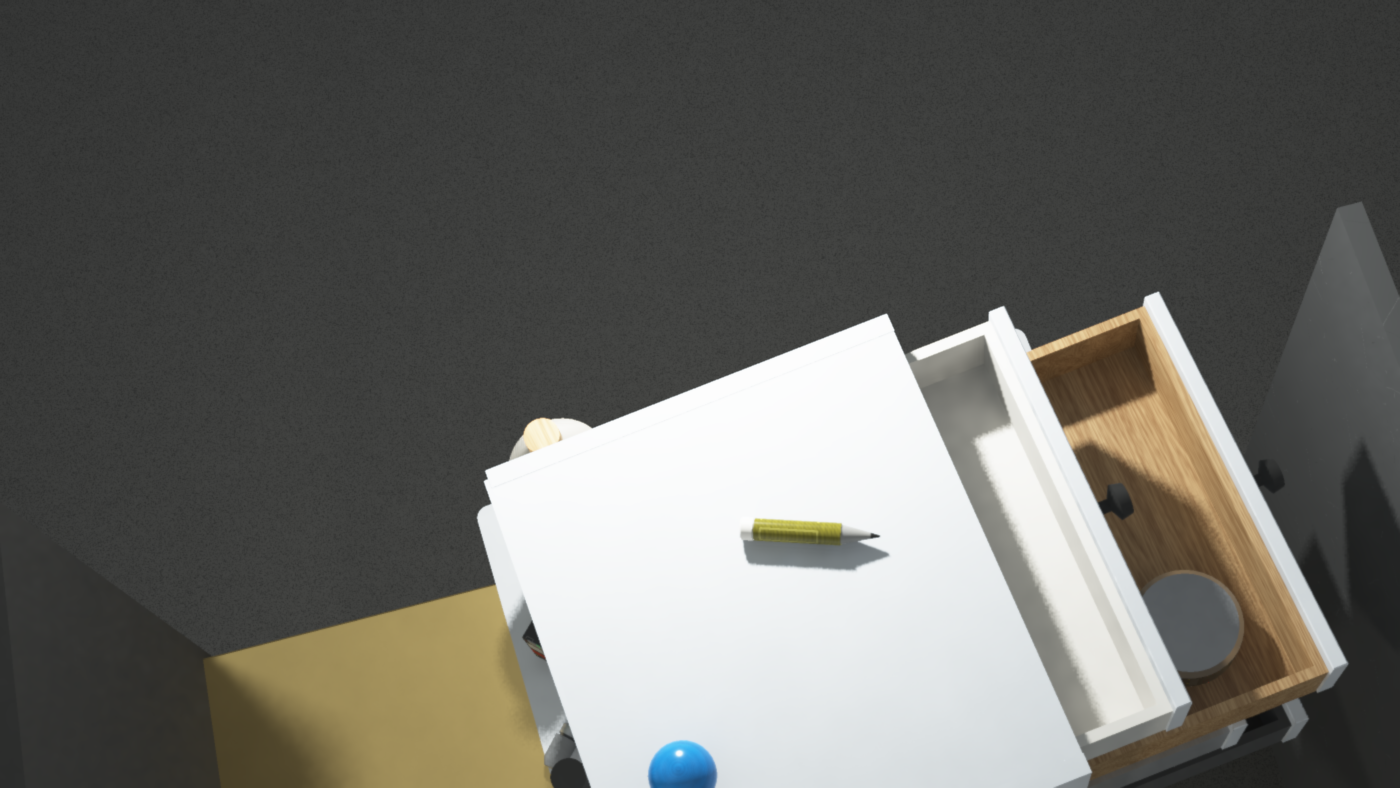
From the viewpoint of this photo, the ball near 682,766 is 1.39 metres away.
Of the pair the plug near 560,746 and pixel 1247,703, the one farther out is the plug near 560,746.
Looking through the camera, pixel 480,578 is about 2.66 metres away.
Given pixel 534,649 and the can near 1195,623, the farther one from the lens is pixel 534,649.
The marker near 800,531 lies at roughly 1.47 metres from the camera.
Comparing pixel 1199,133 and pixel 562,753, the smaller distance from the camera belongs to pixel 562,753.
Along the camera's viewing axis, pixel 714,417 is 1.53 metres out.
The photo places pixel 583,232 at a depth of 2.82 metres.
